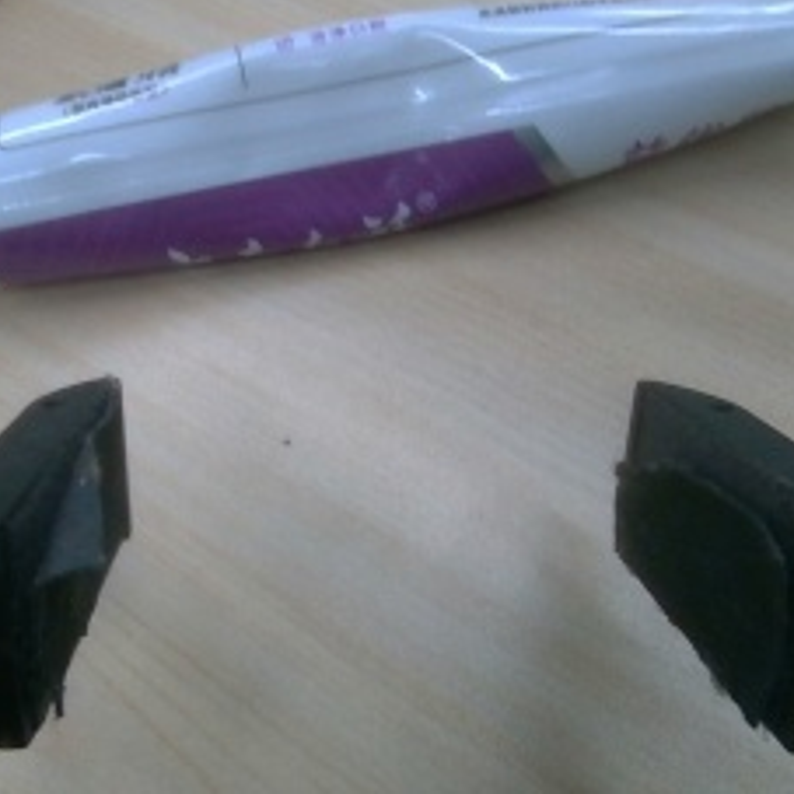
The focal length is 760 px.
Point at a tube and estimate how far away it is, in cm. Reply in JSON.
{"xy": [403, 148], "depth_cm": 13.4}
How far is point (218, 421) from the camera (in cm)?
13.8
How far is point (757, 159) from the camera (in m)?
0.155
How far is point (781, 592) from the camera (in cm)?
6.4
